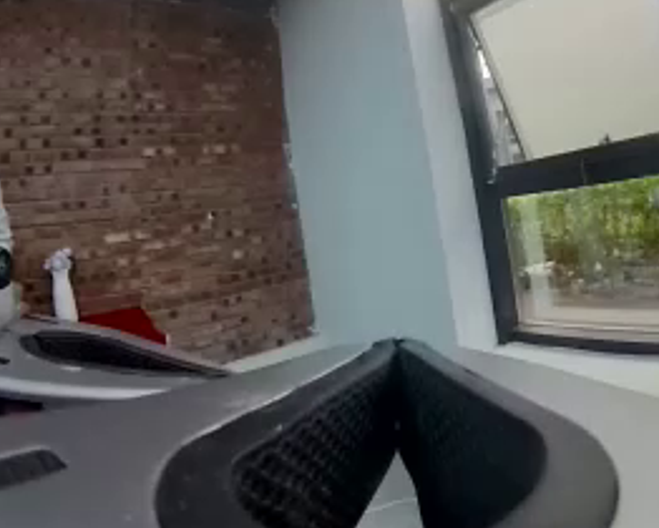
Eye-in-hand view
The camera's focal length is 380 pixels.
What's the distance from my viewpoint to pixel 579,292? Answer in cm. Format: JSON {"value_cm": 128.8}
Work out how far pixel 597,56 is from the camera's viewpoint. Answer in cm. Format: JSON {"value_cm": 95.8}
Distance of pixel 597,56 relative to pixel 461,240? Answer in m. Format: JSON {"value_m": 0.850}
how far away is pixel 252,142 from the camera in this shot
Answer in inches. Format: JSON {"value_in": 82.6}
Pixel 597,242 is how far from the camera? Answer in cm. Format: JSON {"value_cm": 117.6}
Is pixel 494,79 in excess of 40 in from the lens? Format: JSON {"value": true}
